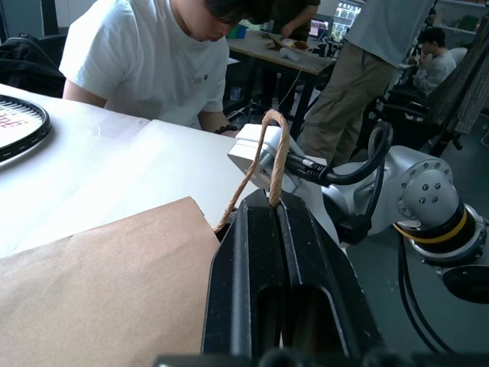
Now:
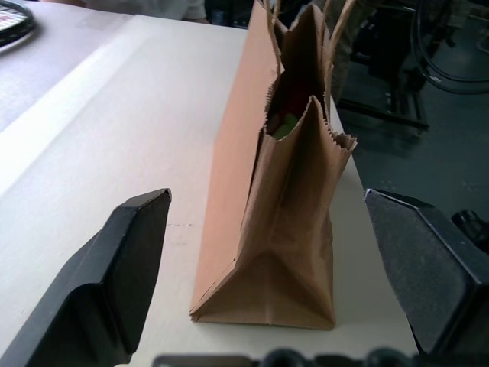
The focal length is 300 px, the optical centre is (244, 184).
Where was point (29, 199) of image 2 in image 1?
out of view
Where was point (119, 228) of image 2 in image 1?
on the gripper
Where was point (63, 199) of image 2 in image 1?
out of view
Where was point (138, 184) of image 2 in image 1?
out of view
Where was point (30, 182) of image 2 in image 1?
out of view
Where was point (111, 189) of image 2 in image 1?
out of view
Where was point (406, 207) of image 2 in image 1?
on the gripper
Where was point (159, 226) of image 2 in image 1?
on the gripper
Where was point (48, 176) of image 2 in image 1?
out of view
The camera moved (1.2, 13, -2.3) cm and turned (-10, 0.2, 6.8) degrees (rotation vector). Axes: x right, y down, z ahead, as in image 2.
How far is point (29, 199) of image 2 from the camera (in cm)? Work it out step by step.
In image 1: out of view, so can't triangulate
Depth ≈ 24.7 cm
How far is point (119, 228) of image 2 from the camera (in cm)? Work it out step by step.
In image 1: it moves with the camera, so can't triangulate
Depth ≈ 7.0 cm
